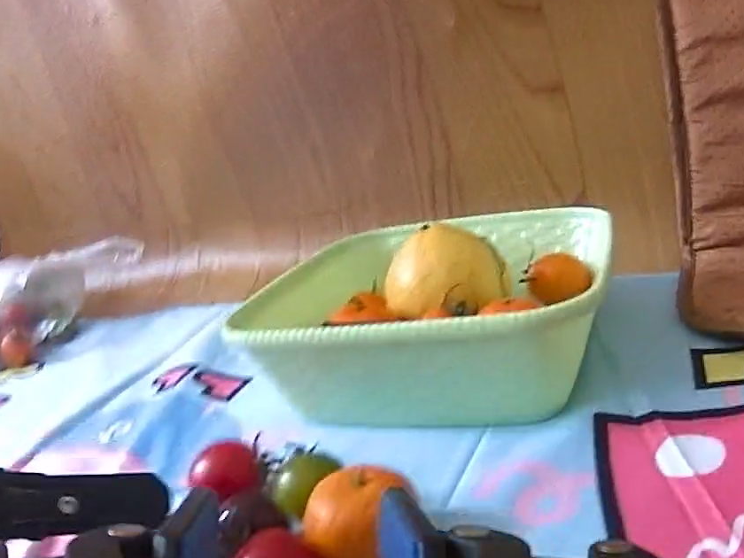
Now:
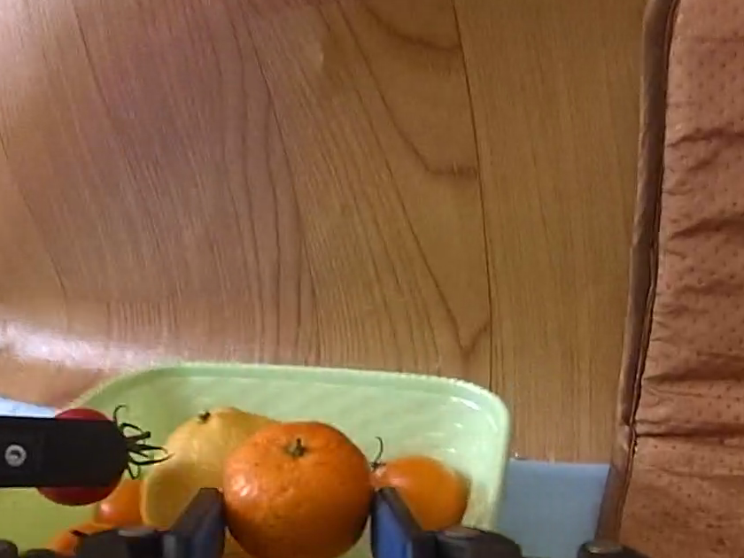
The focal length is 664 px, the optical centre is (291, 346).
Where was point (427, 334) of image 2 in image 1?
[542, 202]
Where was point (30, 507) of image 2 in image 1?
[302, 311]
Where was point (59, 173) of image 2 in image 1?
[255, 123]
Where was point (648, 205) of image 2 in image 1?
[674, 95]
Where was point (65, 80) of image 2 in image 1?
[260, 52]
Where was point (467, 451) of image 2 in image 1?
[589, 249]
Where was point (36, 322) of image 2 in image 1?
[230, 246]
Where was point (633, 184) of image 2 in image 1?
[663, 83]
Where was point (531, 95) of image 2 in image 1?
[590, 33]
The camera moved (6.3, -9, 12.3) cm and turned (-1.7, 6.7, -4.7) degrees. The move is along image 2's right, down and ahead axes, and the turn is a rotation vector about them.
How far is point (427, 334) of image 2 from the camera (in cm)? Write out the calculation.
Match in image 1: (542, 202)
Lens distortion: too large to triangulate
Depth by eye ~ 31.4 cm
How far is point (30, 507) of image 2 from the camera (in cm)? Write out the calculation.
Match in image 1: (302, 311)
Lens distortion: too large to triangulate
Depth by eye ~ 22.8 cm
